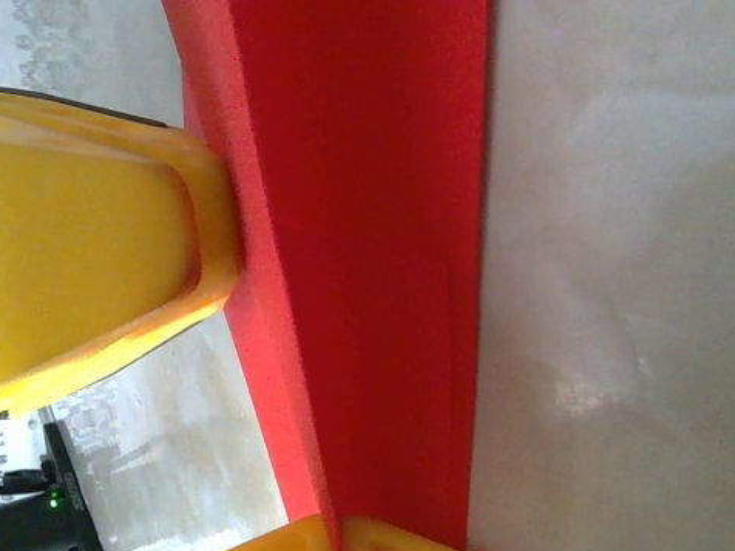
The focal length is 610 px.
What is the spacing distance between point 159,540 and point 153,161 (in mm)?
215

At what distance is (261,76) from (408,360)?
0.04 metres

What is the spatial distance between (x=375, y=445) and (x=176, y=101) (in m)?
0.10

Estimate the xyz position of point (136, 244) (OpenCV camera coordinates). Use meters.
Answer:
(-0.025, -0.003, 0.066)

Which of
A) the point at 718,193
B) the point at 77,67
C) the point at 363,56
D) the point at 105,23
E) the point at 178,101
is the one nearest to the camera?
the point at 718,193

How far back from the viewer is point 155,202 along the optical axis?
6.7 centimetres

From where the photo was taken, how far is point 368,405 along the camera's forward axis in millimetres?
82

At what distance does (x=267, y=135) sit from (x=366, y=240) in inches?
0.70

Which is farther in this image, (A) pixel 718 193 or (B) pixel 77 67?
(B) pixel 77 67

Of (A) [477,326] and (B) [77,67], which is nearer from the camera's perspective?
(A) [477,326]

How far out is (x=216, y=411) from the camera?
0.508 feet

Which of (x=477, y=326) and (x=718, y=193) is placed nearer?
(x=718, y=193)

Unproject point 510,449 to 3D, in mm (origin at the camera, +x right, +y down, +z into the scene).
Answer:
(17, 21, 72)

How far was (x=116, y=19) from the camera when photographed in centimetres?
18.3

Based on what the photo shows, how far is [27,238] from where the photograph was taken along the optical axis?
62 mm

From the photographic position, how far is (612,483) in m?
0.06

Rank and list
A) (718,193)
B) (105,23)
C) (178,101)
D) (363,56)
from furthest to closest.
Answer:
(105,23), (178,101), (363,56), (718,193)

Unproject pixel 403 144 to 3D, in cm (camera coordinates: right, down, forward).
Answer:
(0.4, -1.5, 7.2)

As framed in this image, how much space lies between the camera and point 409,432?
8.0 cm

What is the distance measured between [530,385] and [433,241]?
2.0cm

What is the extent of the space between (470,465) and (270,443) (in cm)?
5.8

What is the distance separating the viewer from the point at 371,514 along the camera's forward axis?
85 mm

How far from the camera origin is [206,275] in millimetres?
75
